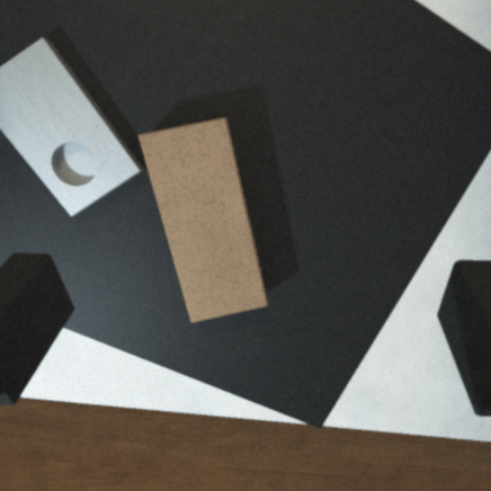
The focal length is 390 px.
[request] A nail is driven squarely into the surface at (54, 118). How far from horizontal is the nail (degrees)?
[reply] 90
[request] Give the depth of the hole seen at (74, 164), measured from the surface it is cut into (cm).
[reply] 0.7
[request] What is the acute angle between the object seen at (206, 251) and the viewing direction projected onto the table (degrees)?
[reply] 12
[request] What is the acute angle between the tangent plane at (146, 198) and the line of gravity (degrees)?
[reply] 90
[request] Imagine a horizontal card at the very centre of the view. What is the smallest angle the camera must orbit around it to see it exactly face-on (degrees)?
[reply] 14
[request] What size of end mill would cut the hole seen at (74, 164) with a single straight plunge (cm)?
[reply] 2.4
